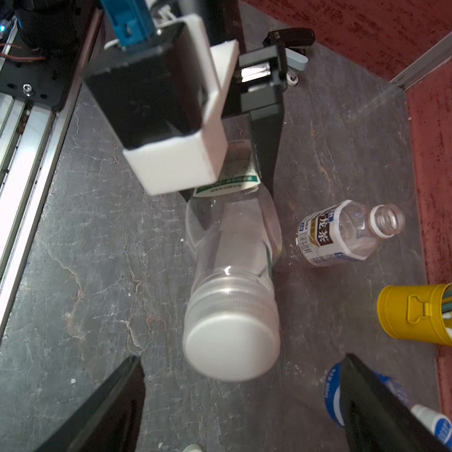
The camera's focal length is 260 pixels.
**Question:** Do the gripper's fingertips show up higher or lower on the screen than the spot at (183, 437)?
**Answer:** higher

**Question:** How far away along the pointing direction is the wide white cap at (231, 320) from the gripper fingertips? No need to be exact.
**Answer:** 9mm

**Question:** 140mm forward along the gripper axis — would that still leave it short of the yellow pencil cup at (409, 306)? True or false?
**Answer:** true

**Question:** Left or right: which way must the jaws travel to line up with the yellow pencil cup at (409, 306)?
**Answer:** right

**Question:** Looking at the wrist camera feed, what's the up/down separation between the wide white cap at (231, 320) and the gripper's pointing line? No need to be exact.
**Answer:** 14mm up

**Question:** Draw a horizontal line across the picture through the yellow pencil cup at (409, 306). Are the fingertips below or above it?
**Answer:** below

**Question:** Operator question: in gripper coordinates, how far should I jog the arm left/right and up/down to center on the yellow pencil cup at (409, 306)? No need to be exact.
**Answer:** 281mm right and 220mm down

